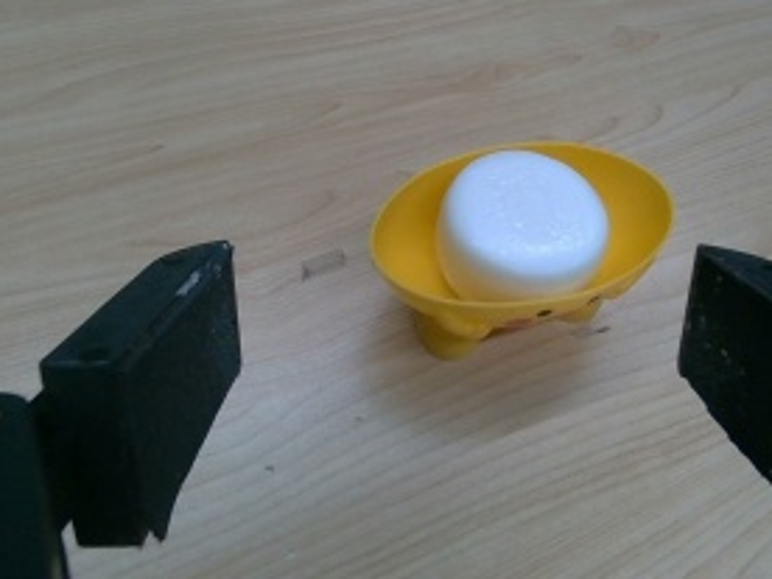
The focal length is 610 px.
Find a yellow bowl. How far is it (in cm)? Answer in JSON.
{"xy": [454, 320], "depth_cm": 22.1}
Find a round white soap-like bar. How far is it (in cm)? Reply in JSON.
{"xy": [524, 216], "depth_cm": 22.7}
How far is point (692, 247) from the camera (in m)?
0.308
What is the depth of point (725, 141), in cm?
35.6
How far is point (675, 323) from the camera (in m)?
0.281
